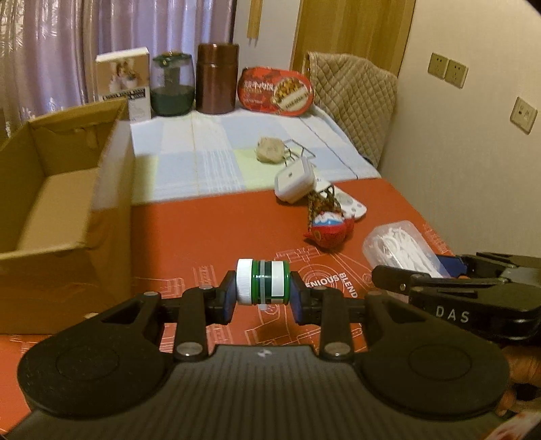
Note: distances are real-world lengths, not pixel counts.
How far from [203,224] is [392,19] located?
0.99 meters

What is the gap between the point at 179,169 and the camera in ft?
1.39

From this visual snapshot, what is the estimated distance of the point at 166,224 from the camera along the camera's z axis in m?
0.33

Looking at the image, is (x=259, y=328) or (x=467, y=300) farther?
(x=259, y=328)

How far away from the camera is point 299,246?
12.90 inches

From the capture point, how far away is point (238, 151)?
1.612ft

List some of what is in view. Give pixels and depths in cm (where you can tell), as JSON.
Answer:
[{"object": "red ball-shaped toy", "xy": [330, 232], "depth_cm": 30.1}, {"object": "brown canister", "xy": [216, 78], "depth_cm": 56.4}, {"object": "red oval package", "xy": [276, 90], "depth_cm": 63.0}, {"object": "wire clip", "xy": [299, 152]}, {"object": "open cardboard box", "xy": [64, 210], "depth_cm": 30.9}, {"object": "white carton", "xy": [123, 80], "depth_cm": 46.2}]

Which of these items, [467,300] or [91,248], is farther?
[91,248]

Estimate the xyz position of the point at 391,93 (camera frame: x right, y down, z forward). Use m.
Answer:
(0.489, -0.465, 0.804)

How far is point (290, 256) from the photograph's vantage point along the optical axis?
31.4cm

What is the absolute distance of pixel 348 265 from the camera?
0.31m

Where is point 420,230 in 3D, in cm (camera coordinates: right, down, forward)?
(27.1, 2.8, 37.8)

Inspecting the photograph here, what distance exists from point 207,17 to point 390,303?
5.262 ft

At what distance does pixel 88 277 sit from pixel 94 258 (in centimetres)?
1.7

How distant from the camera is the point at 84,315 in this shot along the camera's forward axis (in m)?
0.17

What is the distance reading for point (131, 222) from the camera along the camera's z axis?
31.9 centimetres

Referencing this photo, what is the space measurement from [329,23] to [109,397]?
91.3 cm

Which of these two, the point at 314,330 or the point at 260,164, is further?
the point at 260,164
